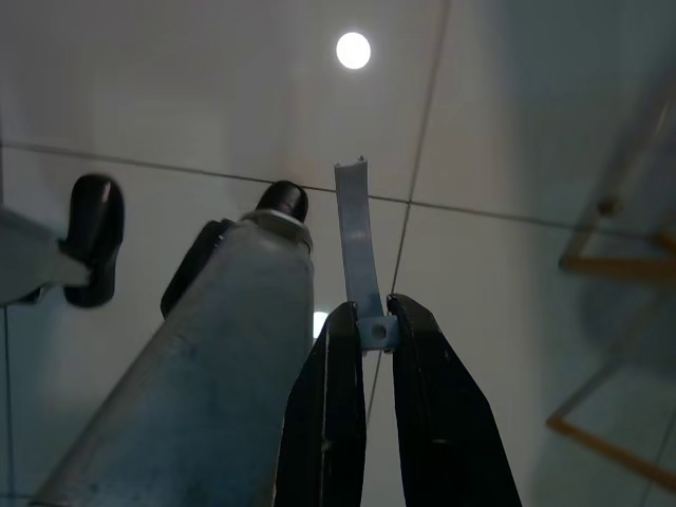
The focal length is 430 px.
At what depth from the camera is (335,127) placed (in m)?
0.597

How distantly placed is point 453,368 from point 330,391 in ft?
0.076

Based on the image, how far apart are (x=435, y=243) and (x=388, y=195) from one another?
0.111 metres

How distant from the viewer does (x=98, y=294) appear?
63.9 centimetres

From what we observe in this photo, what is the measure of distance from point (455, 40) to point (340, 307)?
599 millimetres

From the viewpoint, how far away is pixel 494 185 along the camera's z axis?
64.6cm

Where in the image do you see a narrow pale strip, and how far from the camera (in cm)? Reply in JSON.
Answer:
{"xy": [357, 238], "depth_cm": 11.4}

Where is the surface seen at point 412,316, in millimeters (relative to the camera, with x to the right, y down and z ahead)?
(16, 15, 94)

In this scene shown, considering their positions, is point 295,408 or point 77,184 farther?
point 77,184

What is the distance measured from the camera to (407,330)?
0.298 feet

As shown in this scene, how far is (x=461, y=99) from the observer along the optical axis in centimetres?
60.8

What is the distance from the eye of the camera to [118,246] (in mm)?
632

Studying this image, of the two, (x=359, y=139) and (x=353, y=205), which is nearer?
(x=353, y=205)

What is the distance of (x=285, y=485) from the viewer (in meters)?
0.067

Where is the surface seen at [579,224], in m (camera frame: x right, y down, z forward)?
(0.376, -0.037, 0.665)

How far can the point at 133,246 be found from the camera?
24.63 inches

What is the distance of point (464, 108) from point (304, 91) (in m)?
0.228

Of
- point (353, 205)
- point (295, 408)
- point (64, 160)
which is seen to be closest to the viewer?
point (295, 408)
